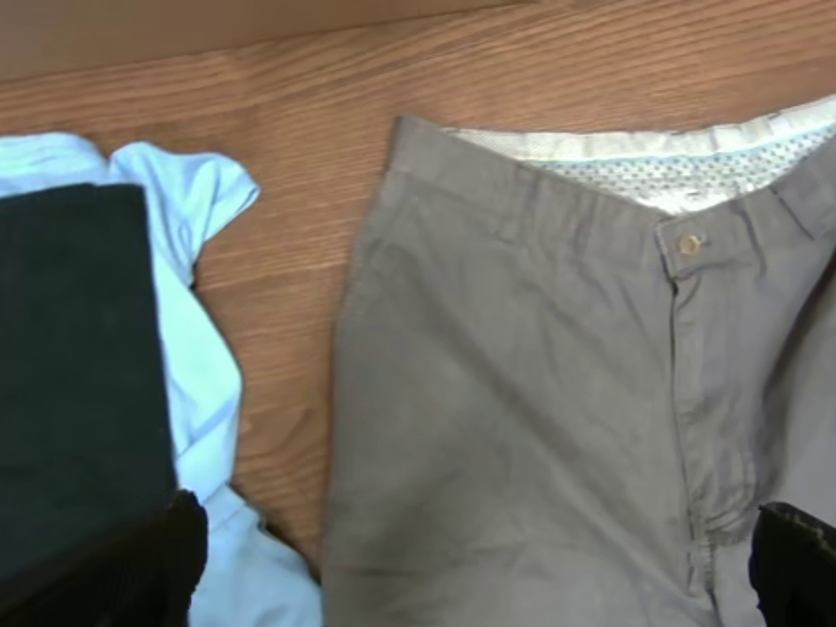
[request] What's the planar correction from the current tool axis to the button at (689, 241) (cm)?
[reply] 14.3 centimetres right and 5.3 centimetres down
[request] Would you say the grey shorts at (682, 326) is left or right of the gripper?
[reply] right
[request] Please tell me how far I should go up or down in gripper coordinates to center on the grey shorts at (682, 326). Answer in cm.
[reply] 10.4 centimetres down
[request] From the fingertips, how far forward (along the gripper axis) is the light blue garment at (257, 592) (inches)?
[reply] 6.9 inches
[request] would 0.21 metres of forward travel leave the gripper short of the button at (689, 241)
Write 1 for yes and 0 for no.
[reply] 1
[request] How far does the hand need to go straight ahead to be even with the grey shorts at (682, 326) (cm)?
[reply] 27.8 centimetres
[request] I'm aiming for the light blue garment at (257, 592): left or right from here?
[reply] left
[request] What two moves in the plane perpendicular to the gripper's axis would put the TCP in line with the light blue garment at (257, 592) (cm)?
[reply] 14.0 centimetres left and 23.8 centimetres down
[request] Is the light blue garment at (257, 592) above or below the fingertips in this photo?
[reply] below
